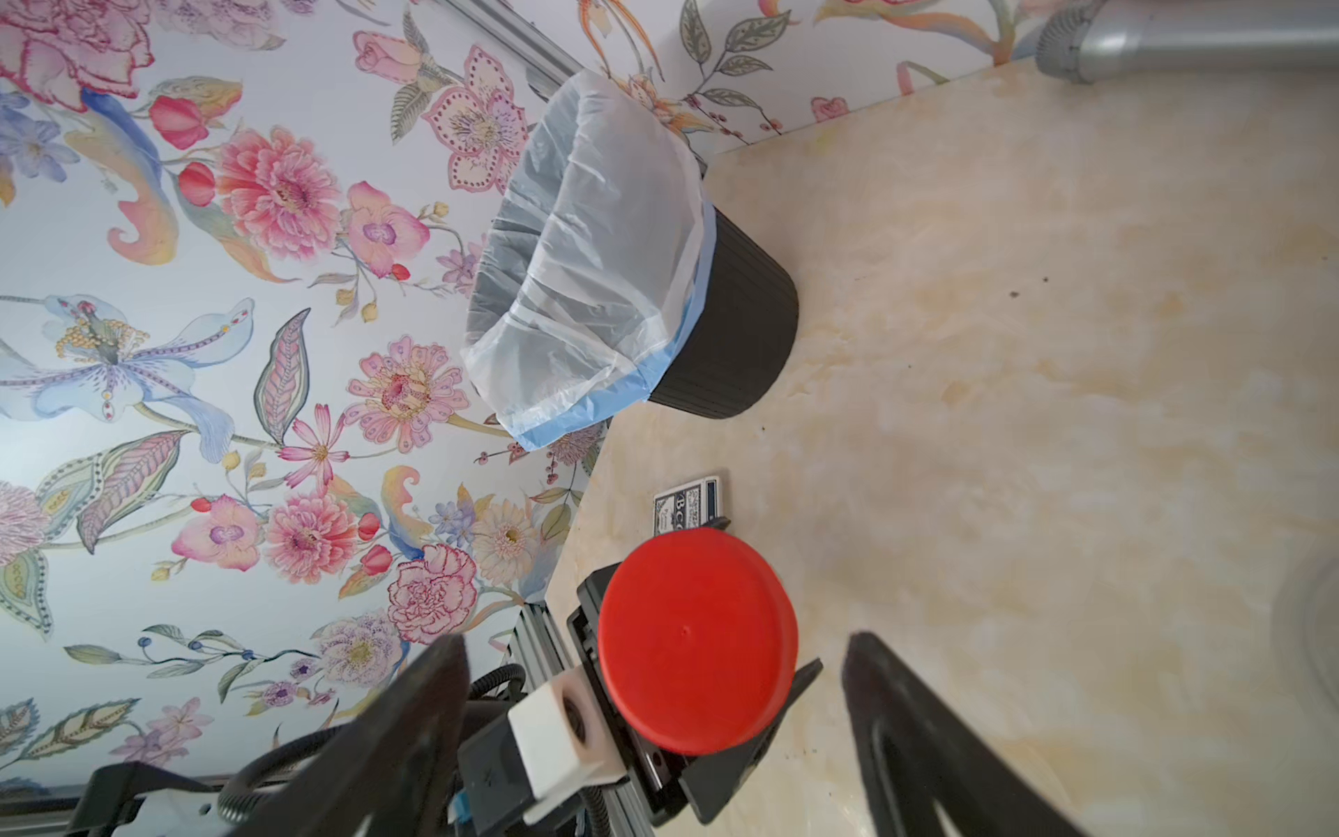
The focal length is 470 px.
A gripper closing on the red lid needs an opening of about 7 centimetres.
